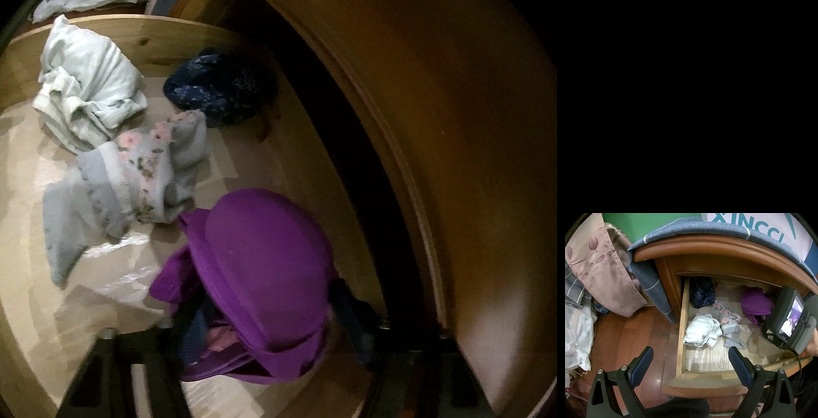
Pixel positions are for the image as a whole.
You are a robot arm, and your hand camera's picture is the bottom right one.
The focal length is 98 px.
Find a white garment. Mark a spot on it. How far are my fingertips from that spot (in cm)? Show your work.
Where the fingertips would meet: at (690, 345), depth ≈ 13.1 cm
White garment: at (702, 331), depth ≈ 19.5 cm
Ahead = object depth - fingertip depth = 19.5 - 13.1 = 6.4 cm
Right of the fingertips ≈ 2.4 cm
Down from the fingertips ≈ -1.2 cm
Straight-line distance = √(ahead² + right² + down²) = √(6.4² + 2.4² + (-1.2)²) = 6.9 cm
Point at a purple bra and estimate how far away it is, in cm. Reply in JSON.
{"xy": [754, 304], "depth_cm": 22.2}
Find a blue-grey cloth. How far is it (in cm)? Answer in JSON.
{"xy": [653, 279], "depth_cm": 16.9}
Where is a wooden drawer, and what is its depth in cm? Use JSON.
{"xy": [682, 323], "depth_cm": 20.4}
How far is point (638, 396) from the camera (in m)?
0.383
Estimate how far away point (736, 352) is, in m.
0.091
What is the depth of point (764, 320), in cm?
21.9
